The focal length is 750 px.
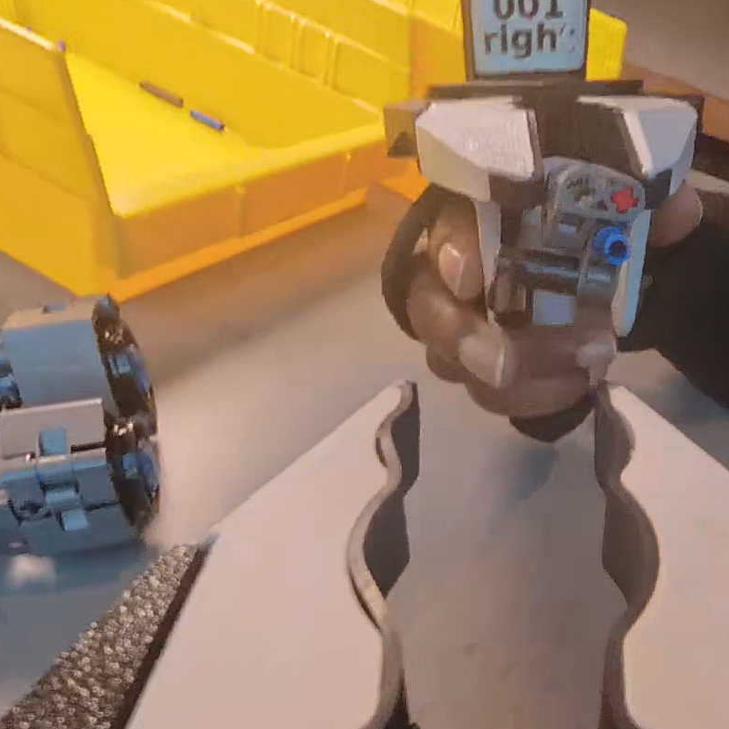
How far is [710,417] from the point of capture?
13.85 inches

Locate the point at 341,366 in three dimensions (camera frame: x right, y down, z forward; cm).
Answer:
(-0.6, 0.3, 33.8)

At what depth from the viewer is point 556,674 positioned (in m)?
0.222

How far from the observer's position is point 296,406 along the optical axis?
312 millimetres

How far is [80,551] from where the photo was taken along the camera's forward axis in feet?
0.794

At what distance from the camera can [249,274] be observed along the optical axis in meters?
0.387

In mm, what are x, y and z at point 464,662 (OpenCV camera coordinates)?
(32, 94, 222)

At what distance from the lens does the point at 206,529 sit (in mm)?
254

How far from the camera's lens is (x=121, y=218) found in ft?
0.994

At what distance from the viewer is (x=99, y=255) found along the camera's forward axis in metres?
0.320

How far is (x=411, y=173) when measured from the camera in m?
0.473
